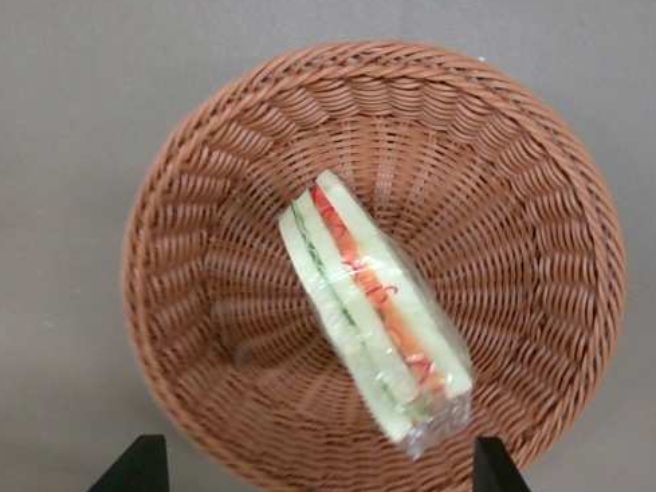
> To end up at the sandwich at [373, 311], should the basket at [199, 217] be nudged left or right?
right
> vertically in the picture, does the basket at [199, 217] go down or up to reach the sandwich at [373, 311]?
down
